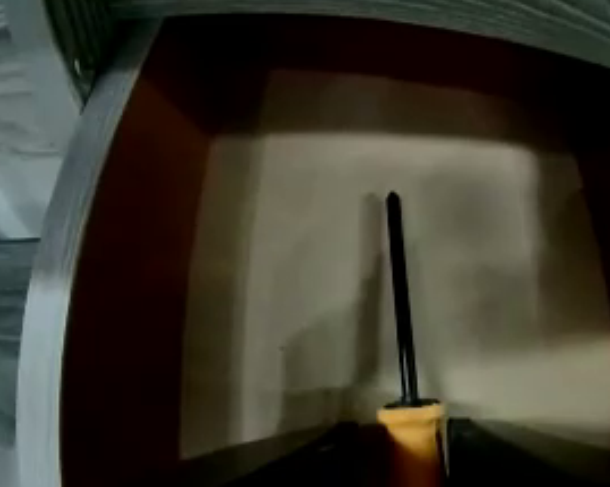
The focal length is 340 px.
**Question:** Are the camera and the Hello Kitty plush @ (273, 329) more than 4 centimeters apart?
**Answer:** Not in the image.

**Question:** Find the open drawer. Give the pixel, then the depth in centimetres.
**Answer:** (125, 295), 8 centimeters

